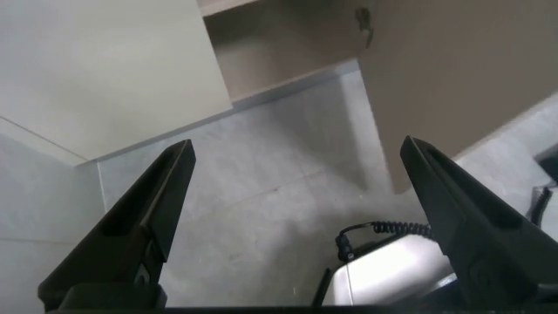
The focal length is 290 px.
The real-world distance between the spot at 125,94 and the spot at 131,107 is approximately 4.7 cm.
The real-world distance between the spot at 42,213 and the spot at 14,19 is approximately 40.7 cm.
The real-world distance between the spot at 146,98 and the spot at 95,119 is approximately 11.4 cm.
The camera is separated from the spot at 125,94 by 56.0 cm.
